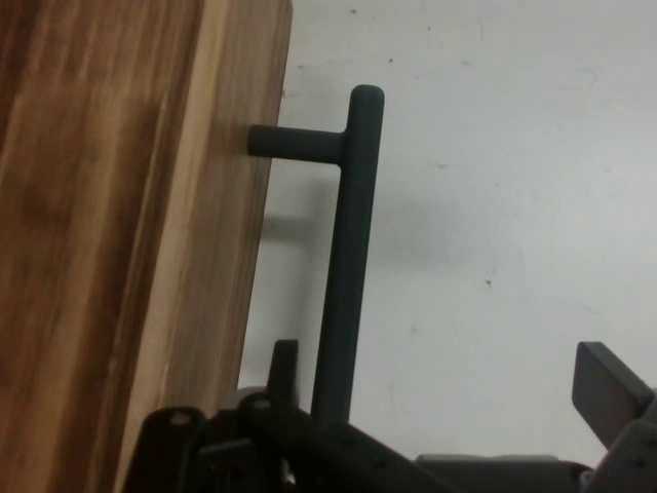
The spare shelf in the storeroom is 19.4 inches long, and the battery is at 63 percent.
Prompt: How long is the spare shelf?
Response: 19.4 inches

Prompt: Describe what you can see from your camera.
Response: A brown wooden panel with a raised edge runs along the left side, with a dark bar-shaped handle attached to it. Behind it is a pale surface with small dark specks. Parts of a black gripper, with its fingers apart, show along the bottom.

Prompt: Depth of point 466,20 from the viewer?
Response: 13.9 inches

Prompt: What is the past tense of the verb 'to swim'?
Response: Swam

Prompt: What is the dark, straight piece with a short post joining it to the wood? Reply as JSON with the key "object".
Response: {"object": "handle"}

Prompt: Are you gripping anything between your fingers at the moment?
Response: No, the fingers are open.

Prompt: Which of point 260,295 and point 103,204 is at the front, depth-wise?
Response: Point 103,204

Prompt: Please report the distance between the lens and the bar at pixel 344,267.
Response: 9.8 inches

